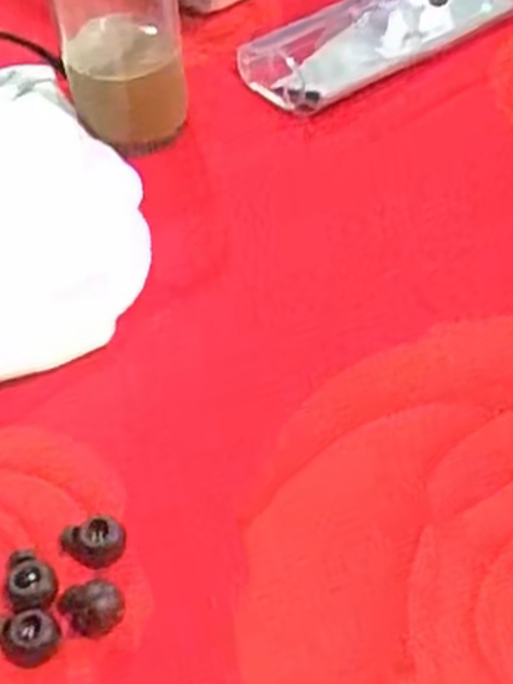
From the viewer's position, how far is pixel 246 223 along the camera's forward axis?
1.249 feet

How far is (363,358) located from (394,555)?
0.08m

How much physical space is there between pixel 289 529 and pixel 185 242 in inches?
5.18

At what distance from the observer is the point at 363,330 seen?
340 millimetres

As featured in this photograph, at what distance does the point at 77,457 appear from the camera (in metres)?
0.31

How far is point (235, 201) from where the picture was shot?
38.8 cm

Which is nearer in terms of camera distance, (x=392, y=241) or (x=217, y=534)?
(x=217, y=534)

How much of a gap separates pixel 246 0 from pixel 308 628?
13.02 inches

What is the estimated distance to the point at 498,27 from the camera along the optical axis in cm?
44.7

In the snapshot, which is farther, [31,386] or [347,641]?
[31,386]

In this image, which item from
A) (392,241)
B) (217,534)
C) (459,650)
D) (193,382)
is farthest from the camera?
(392,241)

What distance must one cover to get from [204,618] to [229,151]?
0.21 meters

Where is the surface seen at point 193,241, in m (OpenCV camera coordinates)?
(-0.025, -0.039, 0.373)

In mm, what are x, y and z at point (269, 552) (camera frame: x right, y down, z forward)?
(4, 67, 291)

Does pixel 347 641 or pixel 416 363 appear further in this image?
pixel 416 363

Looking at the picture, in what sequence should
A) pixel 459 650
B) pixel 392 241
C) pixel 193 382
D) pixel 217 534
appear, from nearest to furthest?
1. pixel 459 650
2. pixel 217 534
3. pixel 193 382
4. pixel 392 241

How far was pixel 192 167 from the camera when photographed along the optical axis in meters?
0.40

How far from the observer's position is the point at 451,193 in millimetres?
381

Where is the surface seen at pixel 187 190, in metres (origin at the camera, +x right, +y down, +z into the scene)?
(-0.028, -0.062, 0.391)

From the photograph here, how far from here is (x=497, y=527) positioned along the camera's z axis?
287 millimetres

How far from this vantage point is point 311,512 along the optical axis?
0.30 meters

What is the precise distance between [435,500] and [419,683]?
61 millimetres

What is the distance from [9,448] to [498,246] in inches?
7.79
